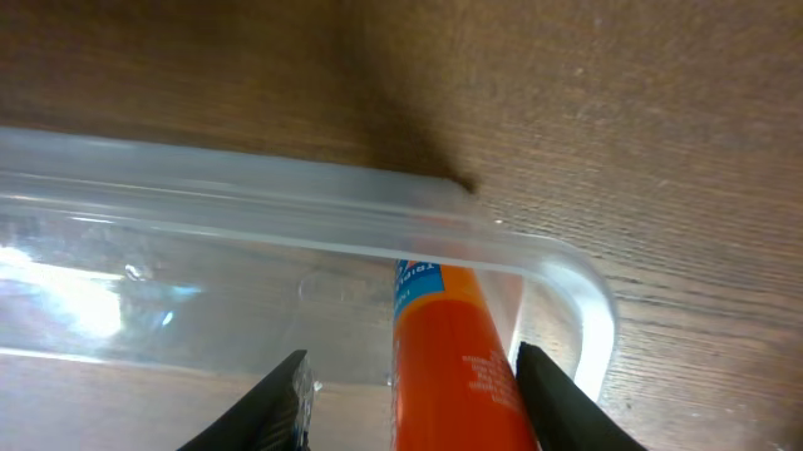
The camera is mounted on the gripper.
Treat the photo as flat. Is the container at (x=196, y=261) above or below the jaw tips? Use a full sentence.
In the photo, the container at (x=196, y=261) is above the jaw tips.
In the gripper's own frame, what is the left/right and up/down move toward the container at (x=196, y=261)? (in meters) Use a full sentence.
Aligning the claw with the container at (x=196, y=261) in the tool frame takes 0.095 meters to the left and 0.023 meters down.
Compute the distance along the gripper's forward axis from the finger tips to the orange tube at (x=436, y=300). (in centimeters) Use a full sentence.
Projected onto the approach axis, the distance from the fingertips to the orange tube at (x=436, y=300) comes to 1.9 centimeters.
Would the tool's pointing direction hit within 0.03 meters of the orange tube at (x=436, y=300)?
Yes
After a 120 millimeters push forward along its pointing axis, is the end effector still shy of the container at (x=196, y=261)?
No
